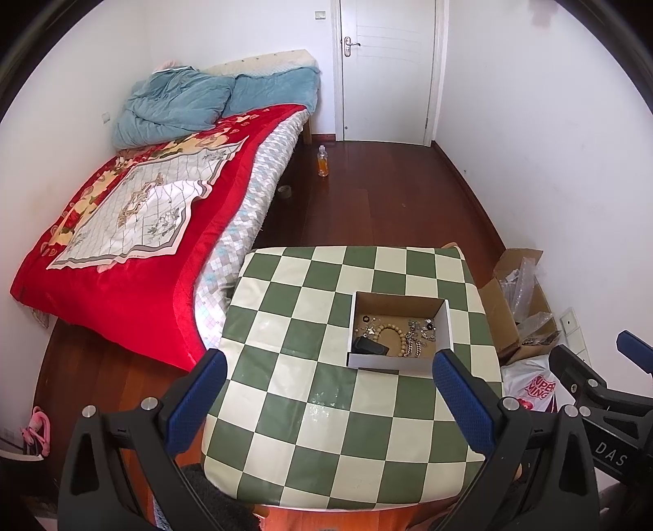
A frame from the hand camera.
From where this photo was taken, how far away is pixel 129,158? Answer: 129.5 centimetres.
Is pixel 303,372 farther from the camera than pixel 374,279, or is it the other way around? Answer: Pixel 374,279.
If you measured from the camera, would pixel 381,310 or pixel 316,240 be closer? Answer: Pixel 381,310.
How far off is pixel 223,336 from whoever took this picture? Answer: 48.2 centimetres.
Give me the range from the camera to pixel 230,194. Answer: 74.9 centimetres.
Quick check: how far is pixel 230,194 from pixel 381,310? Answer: 60.4 centimetres.
